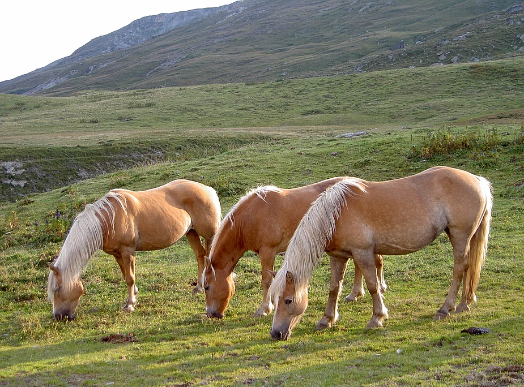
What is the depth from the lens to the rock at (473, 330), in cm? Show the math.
Opposite edges: (461, 330), (489, 331)
Physical size across the line of sight ≈ 36.5 cm
Size in the image = sqrt((489 - 461)^2 + (331 - 330)^2) = 28 px
Focal length ≈ 470 px
Depth = focal length * physical size / size in the image = 470 * 36.5 / 28 = 612.7 cm
